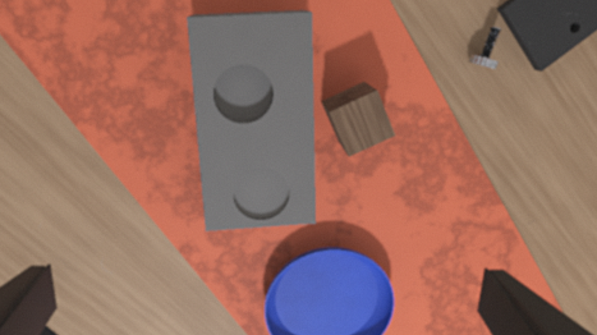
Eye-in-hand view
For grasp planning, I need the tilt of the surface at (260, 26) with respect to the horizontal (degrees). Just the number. 0
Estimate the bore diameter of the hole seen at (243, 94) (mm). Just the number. 38
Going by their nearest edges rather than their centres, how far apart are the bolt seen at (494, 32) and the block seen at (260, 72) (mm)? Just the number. 118
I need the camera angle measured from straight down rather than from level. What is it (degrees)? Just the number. 21
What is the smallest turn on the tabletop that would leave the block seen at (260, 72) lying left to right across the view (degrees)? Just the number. 89
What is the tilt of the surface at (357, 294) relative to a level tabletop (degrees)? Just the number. 0
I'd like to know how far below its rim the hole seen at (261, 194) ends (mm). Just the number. 4
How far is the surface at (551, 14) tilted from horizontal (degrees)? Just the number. 0
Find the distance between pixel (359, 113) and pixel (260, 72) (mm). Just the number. 72
